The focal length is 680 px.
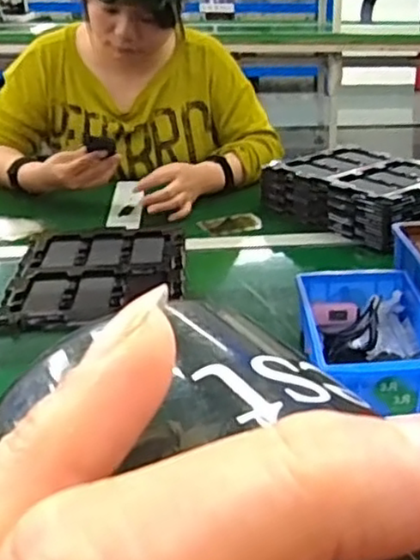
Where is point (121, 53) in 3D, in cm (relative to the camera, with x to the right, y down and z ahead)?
(-15.6, -40.8, 122.5)

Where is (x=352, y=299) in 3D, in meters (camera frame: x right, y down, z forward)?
(0.171, 0.023, 0.803)

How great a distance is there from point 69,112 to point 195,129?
0.239 m

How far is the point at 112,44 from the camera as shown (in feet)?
3.911

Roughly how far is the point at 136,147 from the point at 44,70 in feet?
0.706

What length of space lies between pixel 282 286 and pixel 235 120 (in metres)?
0.562

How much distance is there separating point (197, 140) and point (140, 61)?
0.193m

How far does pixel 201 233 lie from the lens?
1081mm

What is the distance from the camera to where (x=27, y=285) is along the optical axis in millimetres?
912

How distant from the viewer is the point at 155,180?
118.2cm

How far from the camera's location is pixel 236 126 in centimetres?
137.5

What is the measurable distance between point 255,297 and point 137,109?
59.8 cm

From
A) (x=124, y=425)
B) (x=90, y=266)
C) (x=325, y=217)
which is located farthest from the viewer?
(x=325, y=217)

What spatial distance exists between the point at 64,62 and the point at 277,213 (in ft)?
1.646

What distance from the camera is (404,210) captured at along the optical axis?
100.2cm

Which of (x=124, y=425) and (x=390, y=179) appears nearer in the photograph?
(x=124, y=425)

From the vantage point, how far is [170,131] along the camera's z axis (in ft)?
4.426

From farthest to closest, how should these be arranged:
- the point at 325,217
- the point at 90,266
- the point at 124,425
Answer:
1. the point at 325,217
2. the point at 90,266
3. the point at 124,425

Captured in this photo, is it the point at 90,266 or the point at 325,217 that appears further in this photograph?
the point at 325,217

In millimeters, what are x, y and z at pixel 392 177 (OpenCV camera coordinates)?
(305, -172, 1105)

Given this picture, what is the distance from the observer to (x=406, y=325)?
0.766 metres

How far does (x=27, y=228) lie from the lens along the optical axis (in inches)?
45.71
